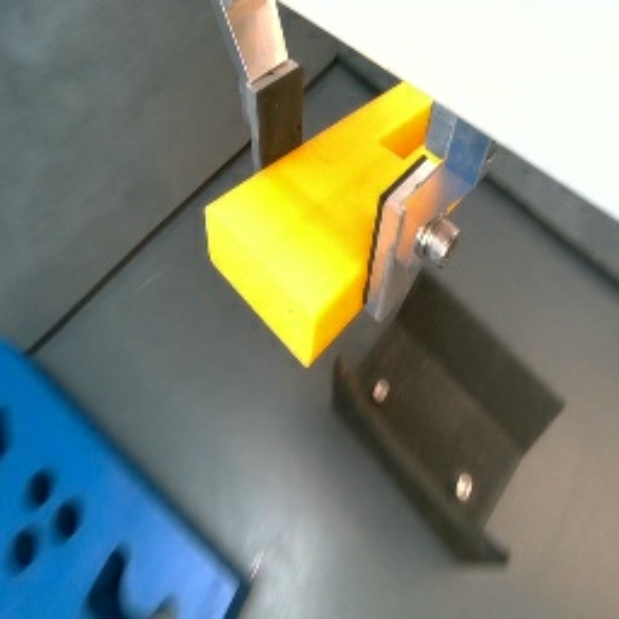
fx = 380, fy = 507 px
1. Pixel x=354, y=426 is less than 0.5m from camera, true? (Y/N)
Y
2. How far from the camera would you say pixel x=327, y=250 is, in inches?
5.1
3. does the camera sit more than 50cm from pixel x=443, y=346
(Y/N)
N
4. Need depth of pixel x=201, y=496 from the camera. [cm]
28.3
